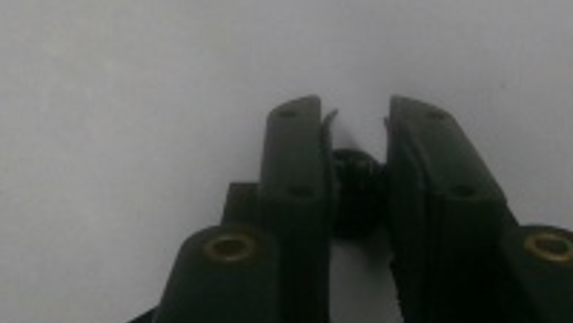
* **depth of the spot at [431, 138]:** 0.085 metres
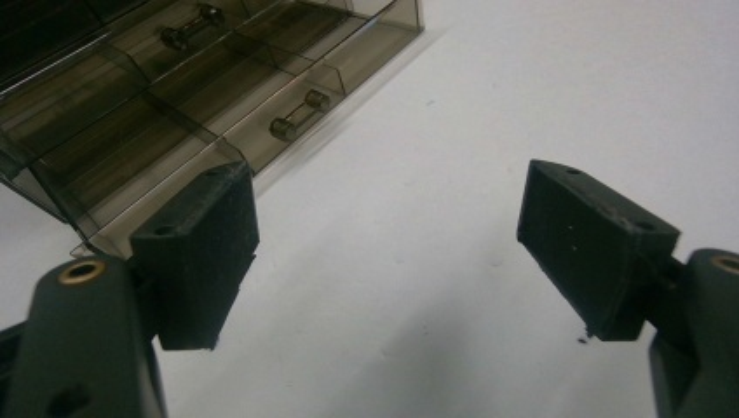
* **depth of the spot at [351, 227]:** 0.168 metres
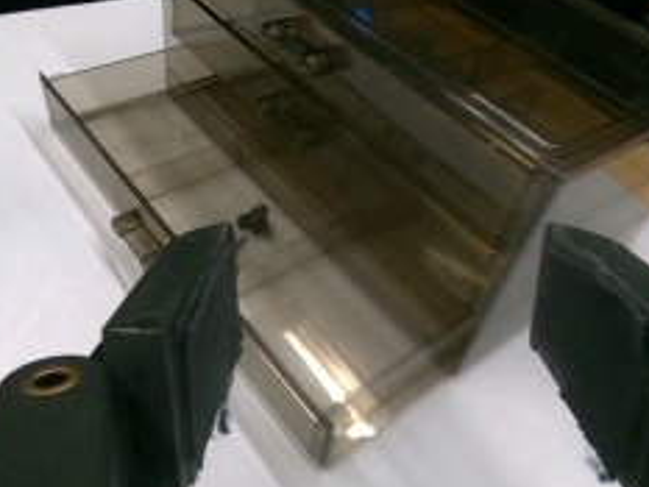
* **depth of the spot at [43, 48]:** 0.365 metres
